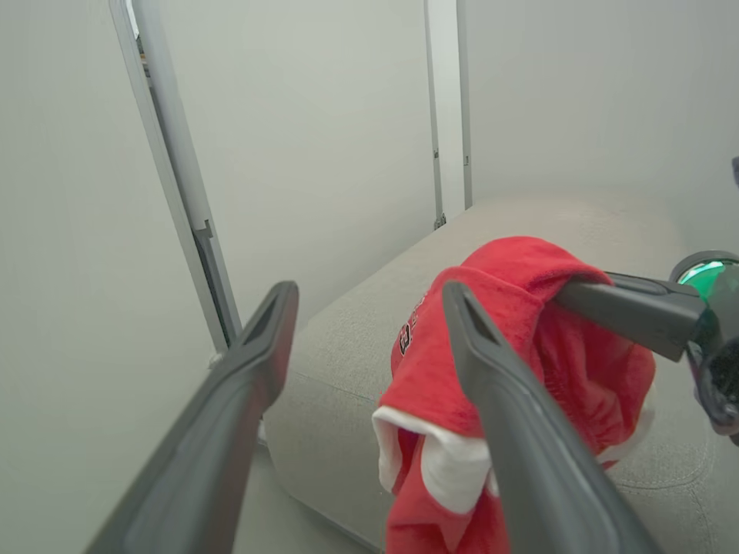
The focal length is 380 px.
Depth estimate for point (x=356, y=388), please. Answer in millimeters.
That's 464 mm.
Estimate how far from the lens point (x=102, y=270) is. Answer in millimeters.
Its depth is about 576 mm.
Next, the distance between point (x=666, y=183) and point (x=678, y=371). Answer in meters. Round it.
approx 0.86 m
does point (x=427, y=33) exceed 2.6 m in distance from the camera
no
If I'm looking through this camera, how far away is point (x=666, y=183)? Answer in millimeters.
Looks like 988 mm.
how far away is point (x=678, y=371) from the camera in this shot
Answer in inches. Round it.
Around 15 in.
